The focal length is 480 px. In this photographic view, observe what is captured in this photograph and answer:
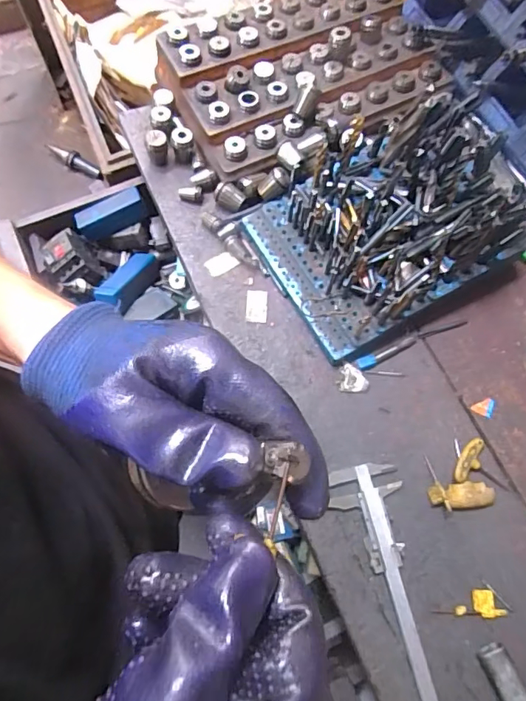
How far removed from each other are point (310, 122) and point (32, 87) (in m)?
1.49

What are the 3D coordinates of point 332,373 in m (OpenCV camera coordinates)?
(0.084, 0.028, 0.584)

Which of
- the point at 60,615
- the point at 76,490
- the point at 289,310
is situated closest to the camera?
the point at 60,615

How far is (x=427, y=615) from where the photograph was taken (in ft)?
1.63

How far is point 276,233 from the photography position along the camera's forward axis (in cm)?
62.4

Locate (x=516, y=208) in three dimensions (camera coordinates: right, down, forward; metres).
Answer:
(0.281, -0.158, 0.532)

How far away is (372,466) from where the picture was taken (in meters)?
0.54

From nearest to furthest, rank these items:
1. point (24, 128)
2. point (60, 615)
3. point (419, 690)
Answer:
point (60, 615), point (419, 690), point (24, 128)

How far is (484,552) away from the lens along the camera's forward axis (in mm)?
519

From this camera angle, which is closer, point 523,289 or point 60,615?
point 60,615

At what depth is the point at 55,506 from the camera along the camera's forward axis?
31.8cm

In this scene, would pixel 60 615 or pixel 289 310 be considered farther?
pixel 289 310

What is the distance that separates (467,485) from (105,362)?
0.46 metres

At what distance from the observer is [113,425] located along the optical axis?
0.682 feet

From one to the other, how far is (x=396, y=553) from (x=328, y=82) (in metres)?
0.62

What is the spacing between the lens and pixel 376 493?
528mm

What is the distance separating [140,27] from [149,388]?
1402 mm

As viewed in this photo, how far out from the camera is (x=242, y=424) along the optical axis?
221 millimetres

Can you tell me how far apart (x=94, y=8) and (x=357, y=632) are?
158.0cm

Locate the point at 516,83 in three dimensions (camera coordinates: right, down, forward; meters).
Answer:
(0.370, -0.391, 0.698)

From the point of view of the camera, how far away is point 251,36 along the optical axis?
2.199 feet

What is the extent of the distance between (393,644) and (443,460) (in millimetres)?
198

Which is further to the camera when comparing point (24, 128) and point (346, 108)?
point (24, 128)
